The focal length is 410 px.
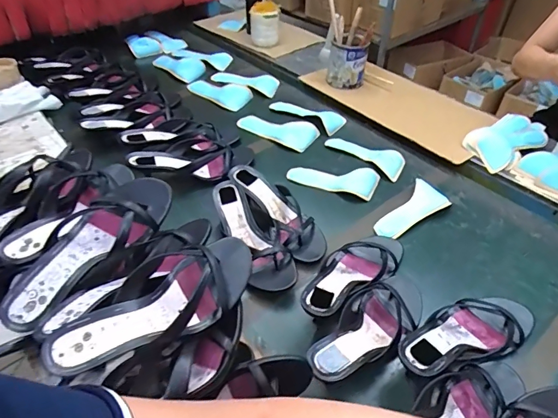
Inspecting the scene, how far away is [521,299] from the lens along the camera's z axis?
2.148 ft

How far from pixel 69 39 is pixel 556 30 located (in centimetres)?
132.9

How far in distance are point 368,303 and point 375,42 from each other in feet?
6.699

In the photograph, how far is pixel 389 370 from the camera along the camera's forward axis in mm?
574

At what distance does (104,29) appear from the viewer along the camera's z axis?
139.0 cm

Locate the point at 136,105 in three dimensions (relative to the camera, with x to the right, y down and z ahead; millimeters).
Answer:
(-356, -259, 1020)

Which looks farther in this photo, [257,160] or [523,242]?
[257,160]

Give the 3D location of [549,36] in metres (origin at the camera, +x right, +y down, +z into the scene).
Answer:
(0.662, -0.423, 1.002)

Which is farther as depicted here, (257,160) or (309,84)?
(309,84)

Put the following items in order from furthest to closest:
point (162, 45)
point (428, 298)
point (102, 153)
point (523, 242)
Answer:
point (162, 45)
point (102, 153)
point (523, 242)
point (428, 298)

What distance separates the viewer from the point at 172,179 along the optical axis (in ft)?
2.739

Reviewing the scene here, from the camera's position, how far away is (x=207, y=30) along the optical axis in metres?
1.608

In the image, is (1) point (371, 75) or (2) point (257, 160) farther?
(1) point (371, 75)

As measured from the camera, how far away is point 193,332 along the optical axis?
1.484 ft

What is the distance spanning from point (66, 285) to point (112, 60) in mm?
1044

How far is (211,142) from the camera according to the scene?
0.914 m

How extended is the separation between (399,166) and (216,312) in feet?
1.938

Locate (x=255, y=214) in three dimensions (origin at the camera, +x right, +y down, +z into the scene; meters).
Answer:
(-0.041, 0.010, 0.721)

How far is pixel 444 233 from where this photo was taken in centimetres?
75.6

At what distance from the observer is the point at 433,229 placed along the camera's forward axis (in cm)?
76.1

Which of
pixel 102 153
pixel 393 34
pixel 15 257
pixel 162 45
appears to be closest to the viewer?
pixel 15 257

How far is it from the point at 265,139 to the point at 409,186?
353mm

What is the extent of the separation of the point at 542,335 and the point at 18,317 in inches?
27.43
